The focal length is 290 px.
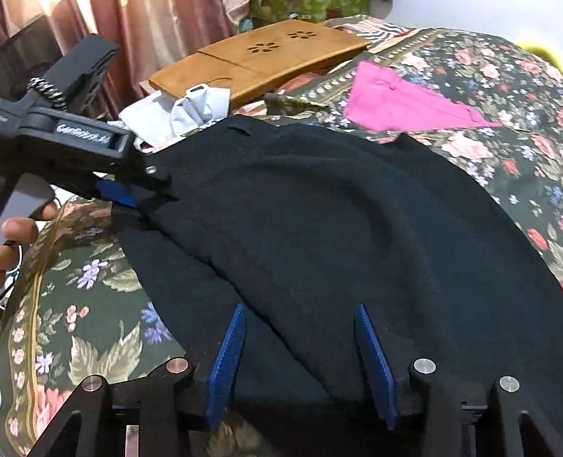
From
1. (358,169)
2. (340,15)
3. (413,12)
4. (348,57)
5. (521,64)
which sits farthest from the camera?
(413,12)

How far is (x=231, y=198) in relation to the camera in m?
0.197

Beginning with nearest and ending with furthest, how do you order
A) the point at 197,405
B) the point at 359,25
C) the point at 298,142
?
1. the point at 197,405
2. the point at 298,142
3. the point at 359,25

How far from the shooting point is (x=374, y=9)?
1.301 meters

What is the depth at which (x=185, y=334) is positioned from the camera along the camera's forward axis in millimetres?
119

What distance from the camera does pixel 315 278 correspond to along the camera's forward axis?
0.140 meters

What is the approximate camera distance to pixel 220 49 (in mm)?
672

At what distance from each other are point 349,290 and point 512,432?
9.9cm

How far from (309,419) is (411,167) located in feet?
0.659

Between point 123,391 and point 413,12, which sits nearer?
point 123,391

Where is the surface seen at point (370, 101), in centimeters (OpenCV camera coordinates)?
(13.5, -19.8, 41.1)

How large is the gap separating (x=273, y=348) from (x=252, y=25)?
6.295ft

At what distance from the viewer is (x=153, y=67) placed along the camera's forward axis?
128.5cm

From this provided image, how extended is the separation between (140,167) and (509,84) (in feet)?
2.174

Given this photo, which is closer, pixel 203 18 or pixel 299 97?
pixel 299 97

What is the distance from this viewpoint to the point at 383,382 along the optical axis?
7.0 centimetres

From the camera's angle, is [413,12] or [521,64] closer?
[521,64]

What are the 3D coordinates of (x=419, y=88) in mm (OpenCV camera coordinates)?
(238, -249, 435)

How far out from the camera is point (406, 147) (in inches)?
9.62

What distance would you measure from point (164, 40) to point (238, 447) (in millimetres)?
1677

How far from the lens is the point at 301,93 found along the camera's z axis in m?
0.432

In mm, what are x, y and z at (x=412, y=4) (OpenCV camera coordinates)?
(668, -1213, 1114)

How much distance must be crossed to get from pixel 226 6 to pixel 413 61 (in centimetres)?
139.8
